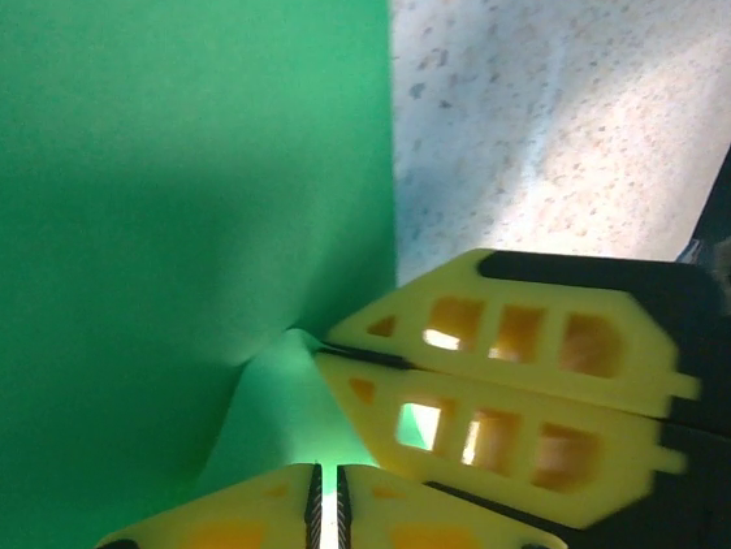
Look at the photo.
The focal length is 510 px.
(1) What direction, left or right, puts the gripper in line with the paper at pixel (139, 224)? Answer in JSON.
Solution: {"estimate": "left"}
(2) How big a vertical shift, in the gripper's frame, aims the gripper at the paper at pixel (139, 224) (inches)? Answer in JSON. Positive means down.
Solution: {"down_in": -2}
